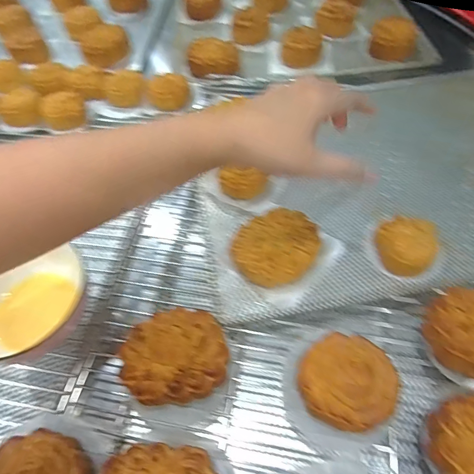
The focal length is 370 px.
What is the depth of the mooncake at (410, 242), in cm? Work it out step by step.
Opposite edges: (373, 244), (439, 244)
Actual size ~ 6.6 cm
Apparent size = 439 - 373 = 66 px
Depth = focal length * actual size / apparent size = 370 * 6.6 / 66 = 37.0 cm
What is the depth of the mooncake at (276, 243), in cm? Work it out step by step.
Opposite edges: (230, 247), (320, 247)
Actual size ~ 9.0 cm
Apparent size = 320 - 230 = 90 px
Depth = focal length * actual size / apparent size = 370 * 9.0 / 90 = 37.0 cm
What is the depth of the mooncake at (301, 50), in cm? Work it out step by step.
Opposite edges: (301, 26), (301, 68)
Actual size ~ 7.1 cm
Apparent size = 68 - 26 = 42 px
Depth = focal length * actual size / apparent size = 370 * 7.1 / 42 = 62.5 cm
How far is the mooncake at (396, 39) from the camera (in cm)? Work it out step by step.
Opposite edges: (369, 38), (417, 38)
Actual size ~ 7.9 cm
Apparent size = 417 - 369 = 48 px
Depth = focal length * actual size / apparent size = 370 * 7.9 / 48 = 60.9 cm
